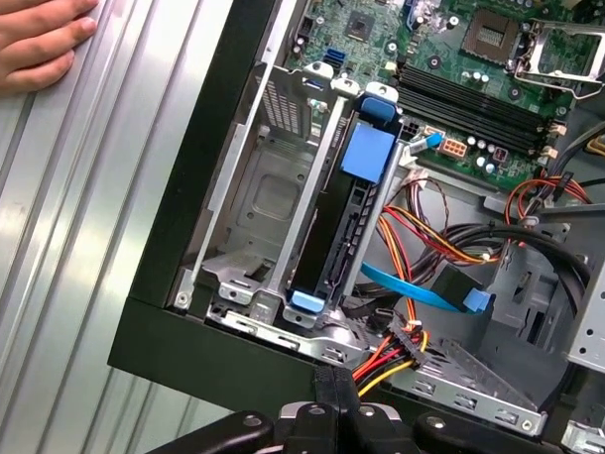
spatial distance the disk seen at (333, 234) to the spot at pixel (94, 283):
26.5cm.
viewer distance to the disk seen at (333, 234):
20.6cm.
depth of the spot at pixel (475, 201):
35.1cm.
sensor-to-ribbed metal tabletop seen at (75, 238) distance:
36.1cm.
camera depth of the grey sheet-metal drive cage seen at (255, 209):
35.5cm.
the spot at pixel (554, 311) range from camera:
33.3cm.
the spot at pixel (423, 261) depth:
29.0cm.
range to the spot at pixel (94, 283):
36.1cm.
